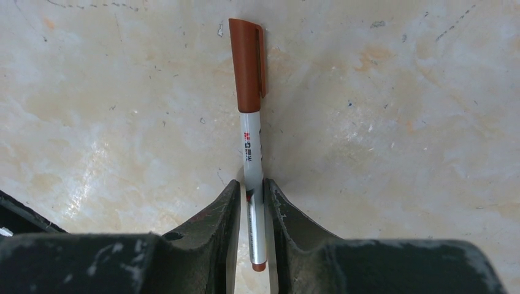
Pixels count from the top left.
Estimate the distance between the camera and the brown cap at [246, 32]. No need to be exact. The brown cap at [246, 32] sits about 12 cm away.
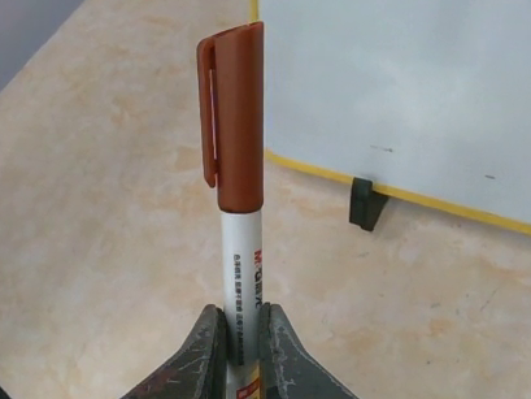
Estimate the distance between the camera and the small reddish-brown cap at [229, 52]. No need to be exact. The small reddish-brown cap at [229, 52] sits about 12 cm away.
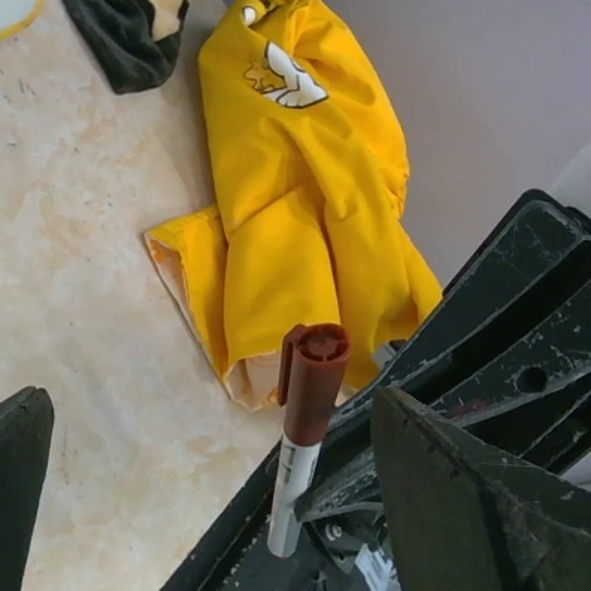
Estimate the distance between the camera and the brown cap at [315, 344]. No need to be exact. The brown cap at [315, 344] sits about 13 cm away.
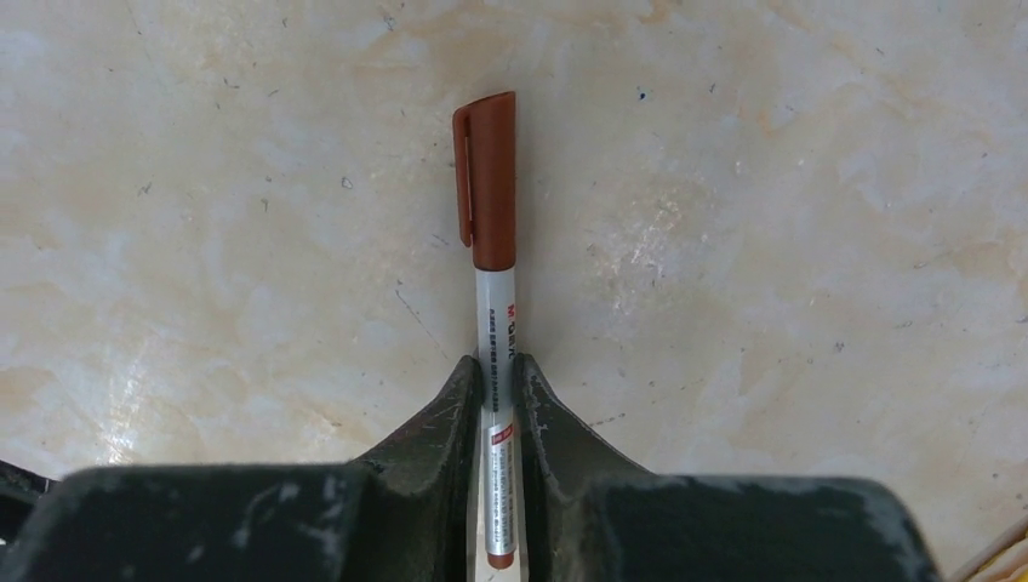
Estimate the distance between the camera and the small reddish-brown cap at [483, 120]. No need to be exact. The small reddish-brown cap at [483, 120] sits about 12 cm away.
